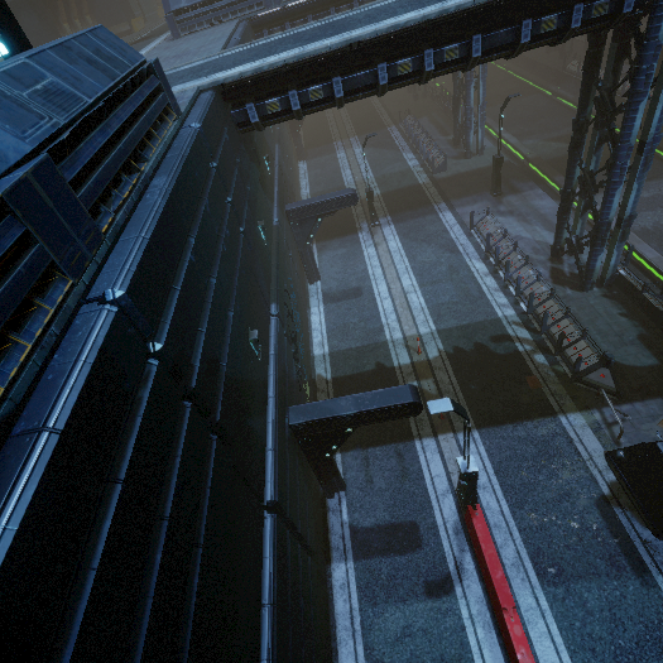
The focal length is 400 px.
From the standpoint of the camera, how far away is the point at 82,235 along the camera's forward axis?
462cm

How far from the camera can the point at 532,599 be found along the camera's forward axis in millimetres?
11769

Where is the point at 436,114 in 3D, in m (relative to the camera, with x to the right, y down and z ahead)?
(9.37, -19.77, 36.20)

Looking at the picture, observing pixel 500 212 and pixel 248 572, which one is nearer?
pixel 248 572

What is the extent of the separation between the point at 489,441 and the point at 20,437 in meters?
14.5

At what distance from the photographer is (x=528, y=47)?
11757 millimetres

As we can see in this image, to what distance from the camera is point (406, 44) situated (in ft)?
35.8

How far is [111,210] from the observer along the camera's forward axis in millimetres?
5387

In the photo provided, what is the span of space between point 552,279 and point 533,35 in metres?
11.0

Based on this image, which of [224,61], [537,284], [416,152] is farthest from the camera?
[416,152]

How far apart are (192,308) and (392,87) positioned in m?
10.0

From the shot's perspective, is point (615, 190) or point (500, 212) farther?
point (500, 212)

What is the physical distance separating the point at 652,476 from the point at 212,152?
14.0 metres

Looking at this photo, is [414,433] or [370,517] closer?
[370,517]

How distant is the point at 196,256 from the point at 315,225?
14366mm

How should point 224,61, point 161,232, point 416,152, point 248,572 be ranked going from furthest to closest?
point 416,152, point 224,61, point 248,572, point 161,232

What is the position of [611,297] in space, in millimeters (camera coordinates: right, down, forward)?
(11903, -1534, 18126)

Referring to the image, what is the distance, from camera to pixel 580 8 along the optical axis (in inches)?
428

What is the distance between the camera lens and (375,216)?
25233mm

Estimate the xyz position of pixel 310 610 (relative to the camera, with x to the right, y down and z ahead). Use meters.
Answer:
(-0.54, 6.32, 9.61)

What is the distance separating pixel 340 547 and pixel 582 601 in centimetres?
659

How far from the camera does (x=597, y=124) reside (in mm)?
15942

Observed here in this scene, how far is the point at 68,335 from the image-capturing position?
13.3 feet
